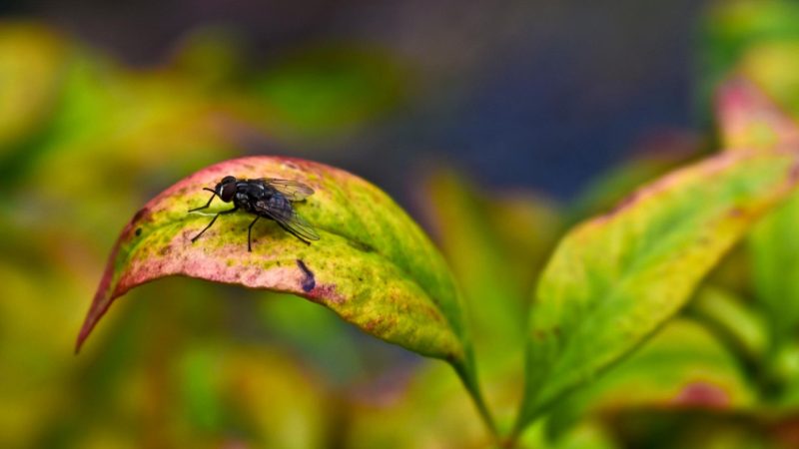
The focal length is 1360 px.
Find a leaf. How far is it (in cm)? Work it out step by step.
Location: (320, 270)
Edges: (128, 225), (454, 285)
Apparent span = √((454 - 128)² + (285 - 225)²) = 331 px
Physical span ≈ 2.0 cm
Distance = focal length · physical span / apparent span = 1360 · 2.0 / 331 = 8.2 cm
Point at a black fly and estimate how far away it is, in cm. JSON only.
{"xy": [264, 204], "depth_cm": 8.8}
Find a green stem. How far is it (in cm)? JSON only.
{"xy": [475, 393], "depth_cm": 9.2}
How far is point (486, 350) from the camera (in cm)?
13.0
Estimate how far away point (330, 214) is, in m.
0.09
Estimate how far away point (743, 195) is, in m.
0.10
